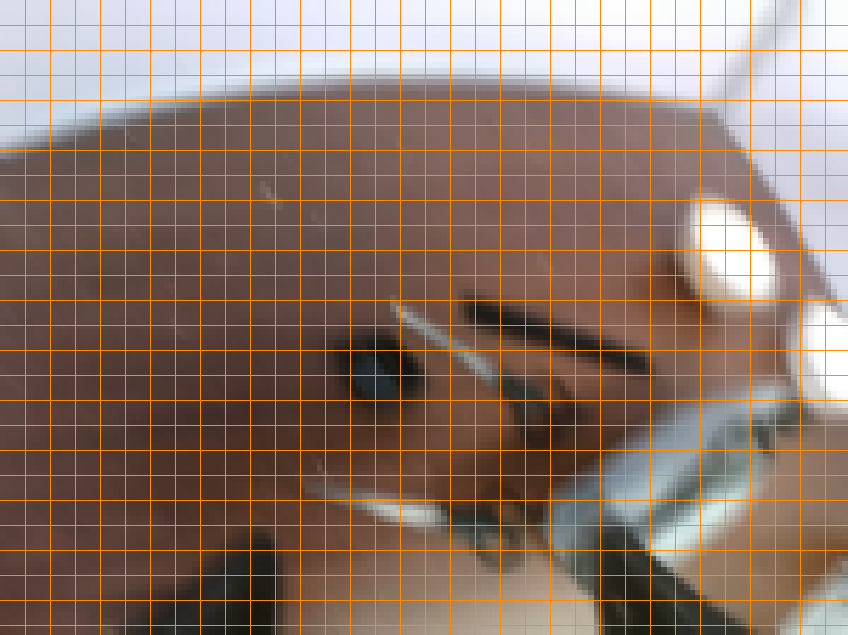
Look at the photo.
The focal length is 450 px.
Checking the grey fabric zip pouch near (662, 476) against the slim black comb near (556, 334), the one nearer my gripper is the grey fabric zip pouch.
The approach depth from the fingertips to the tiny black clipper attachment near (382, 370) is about 8.0 inches.
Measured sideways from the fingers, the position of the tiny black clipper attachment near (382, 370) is 1.6 inches to the left.
